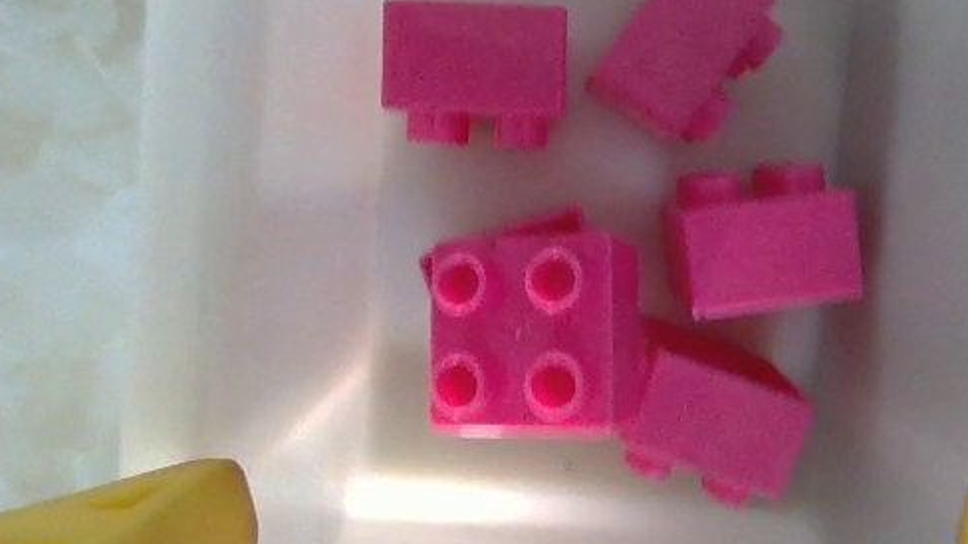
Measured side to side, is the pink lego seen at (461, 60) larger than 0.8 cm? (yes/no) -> yes
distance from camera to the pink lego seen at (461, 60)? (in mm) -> The depth is 135 mm.
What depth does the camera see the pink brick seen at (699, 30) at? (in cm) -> It's about 13.6 cm away.
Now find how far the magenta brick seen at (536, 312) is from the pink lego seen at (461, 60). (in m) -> Around 0.046 m, point to point.
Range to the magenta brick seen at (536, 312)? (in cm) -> Maybe 12.4 cm.
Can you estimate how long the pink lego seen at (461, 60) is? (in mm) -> I'd put the pink lego seen at (461, 60) at 31 mm.
